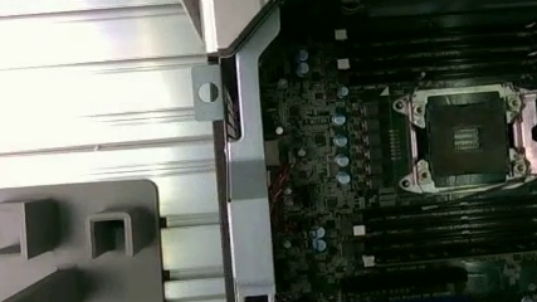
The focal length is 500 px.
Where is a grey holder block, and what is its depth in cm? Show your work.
Position in the image: (39, 233)
Endpoints: (17, 203), (22, 257)
Apparent size = sqrt((22 - 17)^2 + (257 - 203)^2) = 54 px
True size: about 3.5 cm
Depth = focal length * true size / apparent size = 500 * 3.5 / 54 = 32.4 cm
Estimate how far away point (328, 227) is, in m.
0.35
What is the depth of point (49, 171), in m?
0.37
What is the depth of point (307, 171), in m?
0.35
